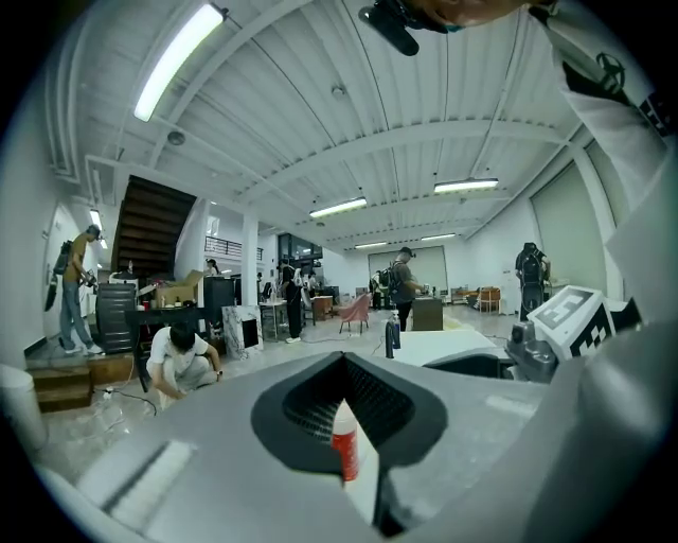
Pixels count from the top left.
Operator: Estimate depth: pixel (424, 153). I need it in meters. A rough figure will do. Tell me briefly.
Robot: The camera is 1.9 m from pixel (424, 153).
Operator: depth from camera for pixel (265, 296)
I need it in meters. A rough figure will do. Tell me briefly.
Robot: I'd say 3.3 m.
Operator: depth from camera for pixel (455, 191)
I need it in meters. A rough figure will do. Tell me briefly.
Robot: It's about 2.7 m away.
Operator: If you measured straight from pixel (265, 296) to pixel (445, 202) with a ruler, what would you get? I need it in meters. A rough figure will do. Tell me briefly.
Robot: About 4.4 m, straight-line.
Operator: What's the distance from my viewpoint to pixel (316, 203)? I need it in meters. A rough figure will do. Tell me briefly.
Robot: Depth: 3.3 m.
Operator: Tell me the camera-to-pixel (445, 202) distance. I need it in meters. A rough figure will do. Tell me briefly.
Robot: Depth: 2.9 m.
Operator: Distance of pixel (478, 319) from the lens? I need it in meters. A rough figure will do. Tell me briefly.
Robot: It's 2.9 m away.
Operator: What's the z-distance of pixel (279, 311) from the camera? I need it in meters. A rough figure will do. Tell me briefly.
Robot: Close to 3.4 m.
